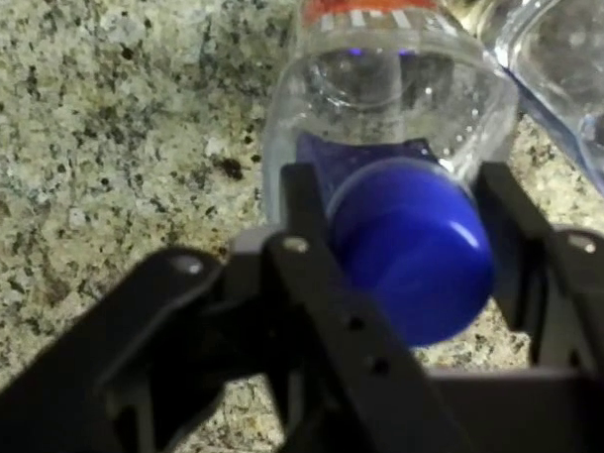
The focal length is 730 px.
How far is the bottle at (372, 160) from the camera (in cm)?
17.1
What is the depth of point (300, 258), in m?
0.123
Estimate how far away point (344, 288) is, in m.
0.108
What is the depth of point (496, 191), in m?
0.152
